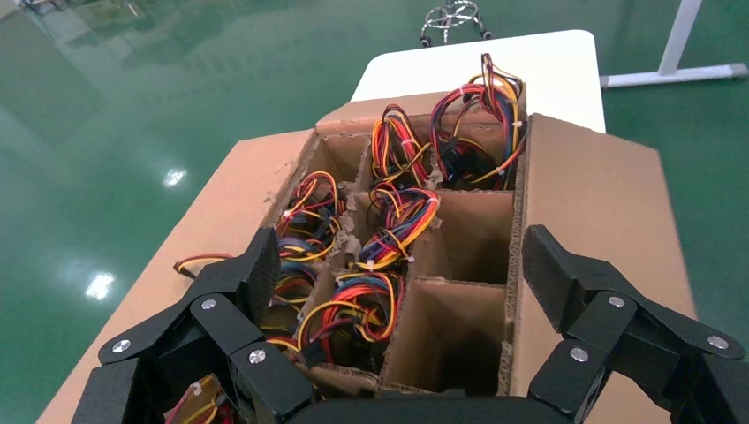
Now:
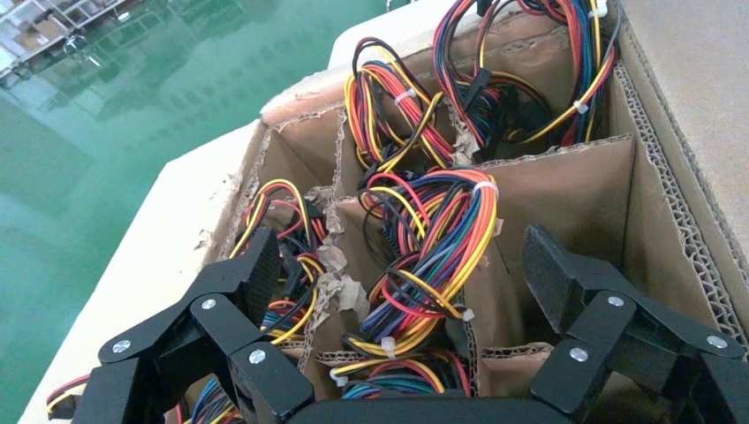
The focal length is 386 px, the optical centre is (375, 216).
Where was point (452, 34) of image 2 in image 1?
[444, 110]
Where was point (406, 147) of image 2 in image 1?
[402, 171]
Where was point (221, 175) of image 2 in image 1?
[284, 160]
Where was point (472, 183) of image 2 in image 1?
[428, 197]
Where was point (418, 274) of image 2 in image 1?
[392, 232]
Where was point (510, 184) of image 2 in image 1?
[452, 203]
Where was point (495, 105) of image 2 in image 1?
[459, 157]
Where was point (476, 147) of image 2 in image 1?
[441, 179]
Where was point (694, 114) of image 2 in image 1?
[537, 188]
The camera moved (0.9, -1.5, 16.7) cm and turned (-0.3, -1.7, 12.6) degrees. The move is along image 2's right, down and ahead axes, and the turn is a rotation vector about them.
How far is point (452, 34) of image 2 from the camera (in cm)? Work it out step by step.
Match in image 1: (444, 110)
Lens distortion: small
With the camera's turn undone = (444, 110) rotated by (0.3, 1.7, -12.6) degrees = (431, 93)
Parallax in y = 93 - 34 = 59 px
Pixels from centre = 93 - 216 = -123 px
Depth = (focal length · move down - pixels from centre · move ahead) / parallax = (386 · (-1.5) - (-123) · 16.7) / 59 = (-579 - (-2054.1)) / 59 = 1475.1 / 59 = 25.0 cm
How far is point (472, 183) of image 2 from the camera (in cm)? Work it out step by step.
Match in image 1: (428, 197)
Lens distortion: small
With the camera's turn undone = (428, 197) rotated by (0.3, 1.7, -12.6) degrees = (434, 182)
Parallax in x = 434 - 472 = -38 px
Pixels from centre = 434 - 375 = 59 px
Depth = (focal length · move right - pixels from centre · move ahead) / parallax = (386 · 0.9 - 59 · 16.7) / (-38) = (347.4 - 985.3) / (-38) = -637.9 / (-38) = 16.8 cm
